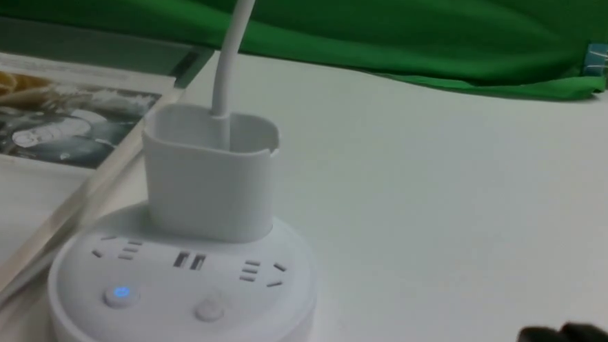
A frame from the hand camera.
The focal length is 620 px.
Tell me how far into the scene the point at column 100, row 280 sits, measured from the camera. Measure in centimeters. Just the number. 30.8
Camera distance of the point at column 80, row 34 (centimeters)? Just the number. 68.8
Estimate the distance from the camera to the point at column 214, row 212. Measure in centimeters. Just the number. 33.6
